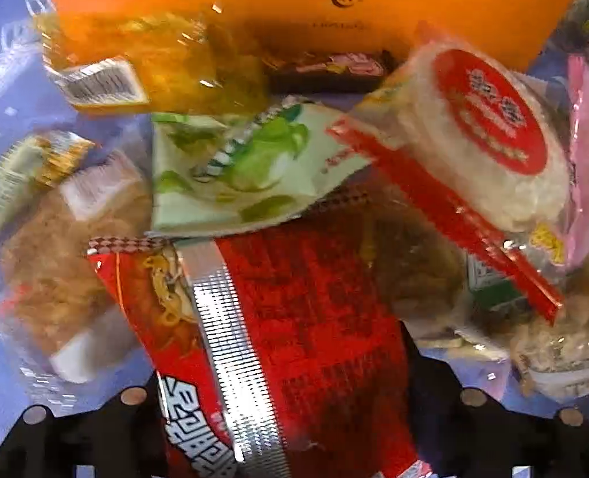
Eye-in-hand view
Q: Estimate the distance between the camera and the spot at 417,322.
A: 11.2 centimeters, roughly.
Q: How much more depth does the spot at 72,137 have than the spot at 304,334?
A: Around 4.6 centimeters, I think.
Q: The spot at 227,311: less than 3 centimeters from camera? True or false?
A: false
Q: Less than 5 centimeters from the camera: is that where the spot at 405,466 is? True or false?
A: false
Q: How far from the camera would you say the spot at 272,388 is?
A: Approximately 7.6 centimeters.
